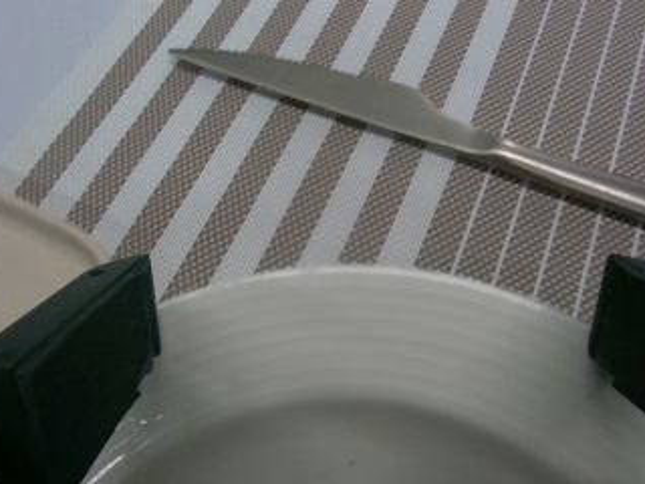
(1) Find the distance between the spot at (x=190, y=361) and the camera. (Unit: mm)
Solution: 100 millimetres
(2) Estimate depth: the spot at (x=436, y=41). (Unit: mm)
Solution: 170 millimetres
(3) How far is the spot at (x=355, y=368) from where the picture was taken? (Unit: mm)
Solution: 100 millimetres
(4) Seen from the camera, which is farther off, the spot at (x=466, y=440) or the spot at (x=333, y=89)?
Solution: the spot at (x=333, y=89)
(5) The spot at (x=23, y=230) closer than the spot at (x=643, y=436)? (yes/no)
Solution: no
